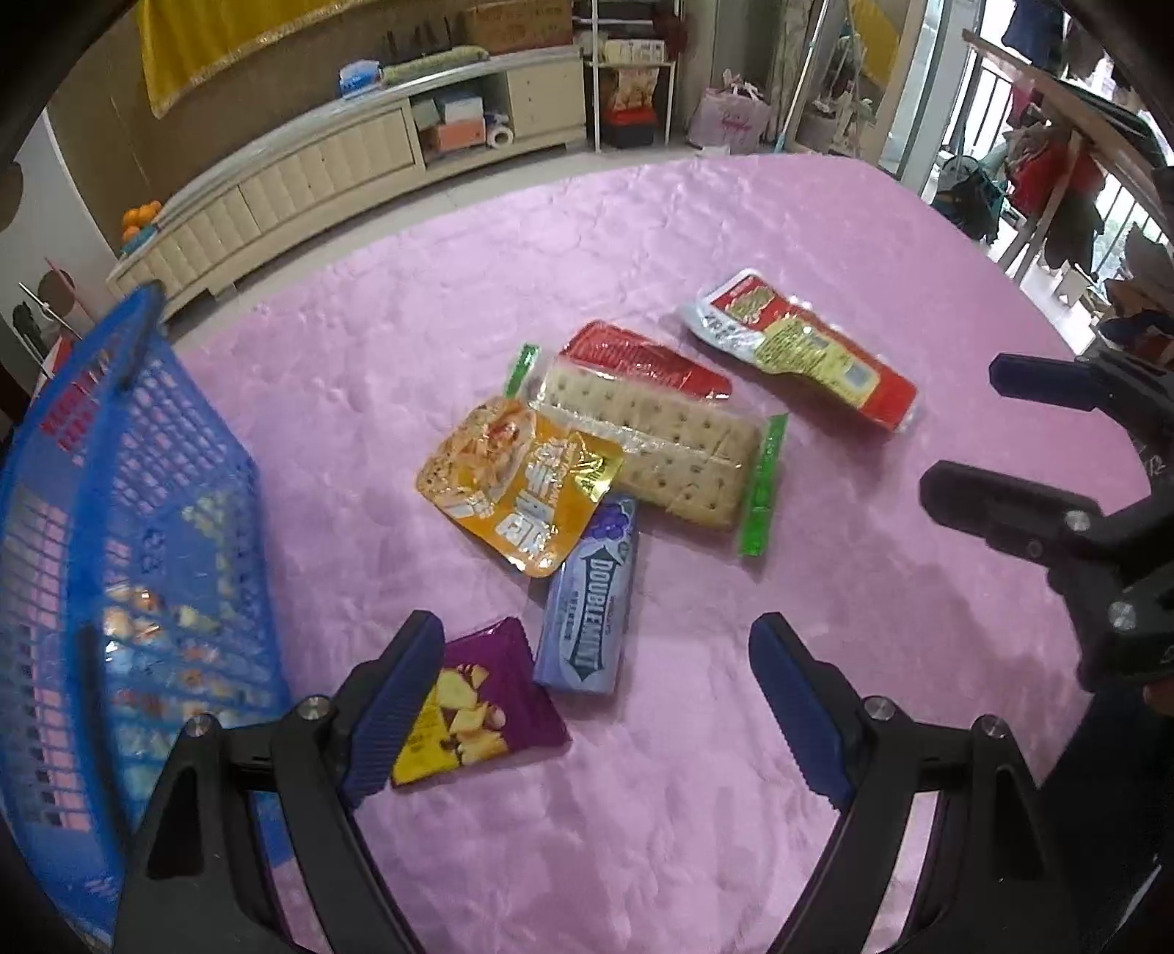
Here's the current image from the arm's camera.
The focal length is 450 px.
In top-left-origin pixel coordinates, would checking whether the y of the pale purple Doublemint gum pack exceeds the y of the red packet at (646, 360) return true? yes
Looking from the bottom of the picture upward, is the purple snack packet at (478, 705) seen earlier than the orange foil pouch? yes
